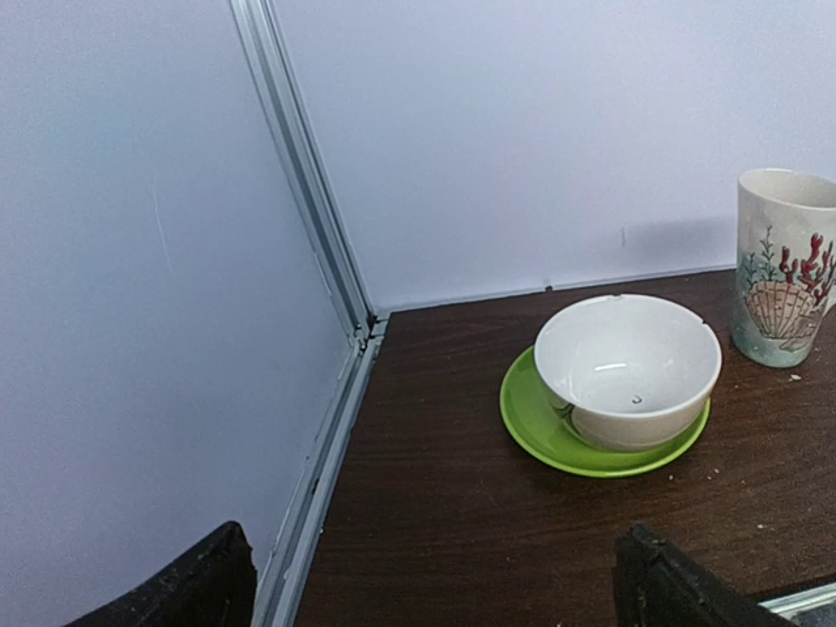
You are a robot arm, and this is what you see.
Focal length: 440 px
(1) Of the gripper's left or right sides in the wrist camera view, which one lacks the shell-printed mug?
A. left B. right
Solution: A.
(2) Which word, left or right, makes 'the shell-printed mug is not to the ___ of the gripper' true from the camera's view?
A. left B. right
Solution: A.
